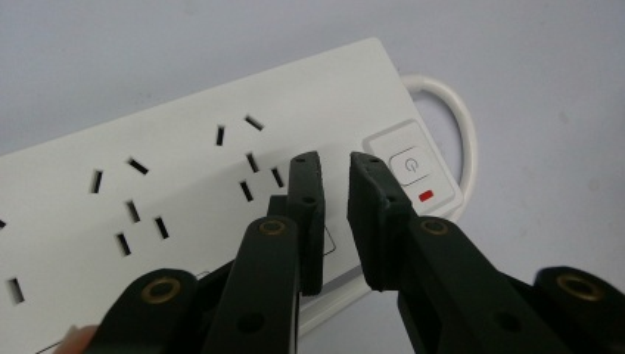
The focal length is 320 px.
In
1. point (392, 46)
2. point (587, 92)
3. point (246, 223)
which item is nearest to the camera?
point (246, 223)

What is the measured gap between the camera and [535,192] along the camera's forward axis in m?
0.175

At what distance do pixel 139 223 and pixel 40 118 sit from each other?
71 mm

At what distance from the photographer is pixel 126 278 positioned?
0.102 m

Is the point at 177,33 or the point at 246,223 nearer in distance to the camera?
the point at 246,223

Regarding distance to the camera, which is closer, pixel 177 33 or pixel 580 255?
pixel 177 33

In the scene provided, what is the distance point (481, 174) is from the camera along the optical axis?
16.9 centimetres

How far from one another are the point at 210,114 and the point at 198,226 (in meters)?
0.041

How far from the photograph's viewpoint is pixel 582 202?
0.182m

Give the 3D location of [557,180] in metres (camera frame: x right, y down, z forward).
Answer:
(0.139, 0.002, 0.180)

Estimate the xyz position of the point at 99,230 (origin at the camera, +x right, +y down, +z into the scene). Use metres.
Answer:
(-0.069, 0.017, 0.103)

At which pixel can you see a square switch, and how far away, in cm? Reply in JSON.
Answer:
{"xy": [409, 162], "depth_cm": 13.0}

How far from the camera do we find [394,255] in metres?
0.073

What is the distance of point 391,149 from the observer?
13.1 centimetres

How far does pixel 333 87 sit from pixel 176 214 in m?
0.077

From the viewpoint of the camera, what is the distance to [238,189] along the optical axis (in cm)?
11.5

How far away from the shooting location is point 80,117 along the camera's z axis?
0.134 m

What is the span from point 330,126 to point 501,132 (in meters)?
0.111
